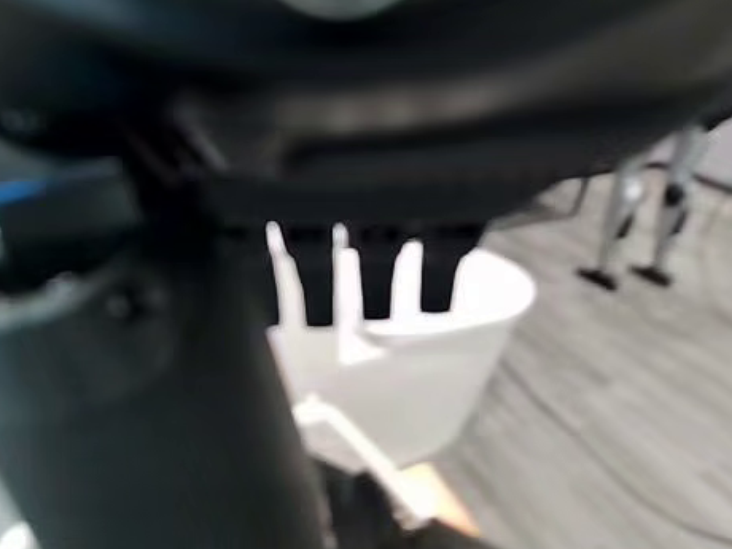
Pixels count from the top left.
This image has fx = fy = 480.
> Please report the distance between the lens and point (697, 366). Reply in plain English.
Roughly 132.3 cm.
> Please report the distance between the lens and point (678, 360). Reply in plain English.
Roughly 134.5 cm.
> Please report the distance between the lens and point (16, 89). Reply in plain English.
Roughly 5.2 cm.
> Please report the distance between the lens and point (148, 371). Reply in plain English.
Roughly 5.9 cm.
